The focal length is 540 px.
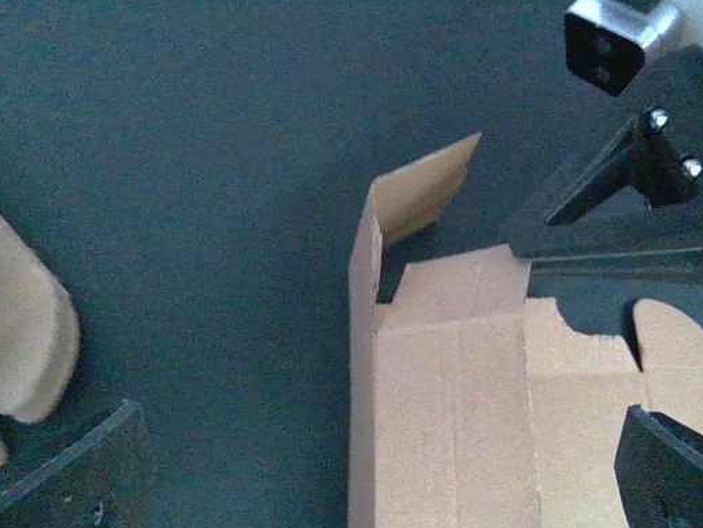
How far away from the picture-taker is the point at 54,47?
1.276 ft

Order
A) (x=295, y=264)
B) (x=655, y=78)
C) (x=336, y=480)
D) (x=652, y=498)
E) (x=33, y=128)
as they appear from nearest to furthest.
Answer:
1. (x=652, y=498)
2. (x=655, y=78)
3. (x=336, y=480)
4. (x=295, y=264)
5. (x=33, y=128)

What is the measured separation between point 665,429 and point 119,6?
0.447 metres

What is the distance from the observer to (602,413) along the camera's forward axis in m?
0.290

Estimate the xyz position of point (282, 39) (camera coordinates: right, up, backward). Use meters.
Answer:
(-0.049, 0.162, -0.389)

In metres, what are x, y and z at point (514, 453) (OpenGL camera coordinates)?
(0.054, -0.063, -0.177)

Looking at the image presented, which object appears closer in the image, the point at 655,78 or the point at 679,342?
the point at 655,78

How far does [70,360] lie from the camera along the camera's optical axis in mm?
299

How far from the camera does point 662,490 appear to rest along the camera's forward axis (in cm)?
7.9

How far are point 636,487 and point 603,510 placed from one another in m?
0.222

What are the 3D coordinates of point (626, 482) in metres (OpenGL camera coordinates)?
(0.048, -0.038, -0.091)

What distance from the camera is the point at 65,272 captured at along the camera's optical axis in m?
0.327

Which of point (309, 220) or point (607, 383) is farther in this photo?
point (309, 220)

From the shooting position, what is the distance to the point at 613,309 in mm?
312

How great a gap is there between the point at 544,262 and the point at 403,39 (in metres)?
0.248

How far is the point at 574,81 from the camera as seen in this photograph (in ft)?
1.221

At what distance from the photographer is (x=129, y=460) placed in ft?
0.300

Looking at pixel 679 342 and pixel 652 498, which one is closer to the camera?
pixel 652 498

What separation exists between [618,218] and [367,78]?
23.9cm

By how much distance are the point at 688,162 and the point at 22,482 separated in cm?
18.7

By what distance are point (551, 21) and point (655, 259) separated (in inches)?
10.79

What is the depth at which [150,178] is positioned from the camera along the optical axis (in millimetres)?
348

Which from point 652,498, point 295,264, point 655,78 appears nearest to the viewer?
point 652,498
